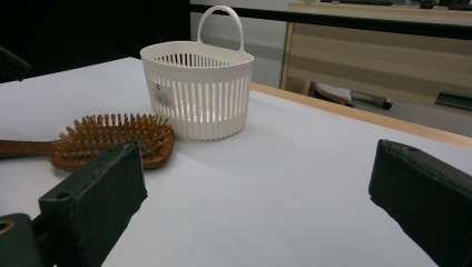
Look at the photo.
For a two-finger grasp, how wide is the white basket @ column 197, row 72?
Answer: The real-world width of the white basket @ column 197, row 72 is close to 5.5 inches.
I'd like the distance from the camera to the white basket @ column 197, row 72.
Answer: The image puts the white basket @ column 197, row 72 at a depth of 10.4 inches.
The wooden hairbrush @ column 102, row 130 — depth?
Answer: In camera coordinates, the wooden hairbrush @ column 102, row 130 has a depth of 11.4 inches.
So how far is the wooden hairbrush @ column 102, row 130 from the white basket @ column 197, row 72?
Answer: The direct distance between the wooden hairbrush @ column 102, row 130 and the white basket @ column 197, row 72 works out to 5.4 inches.
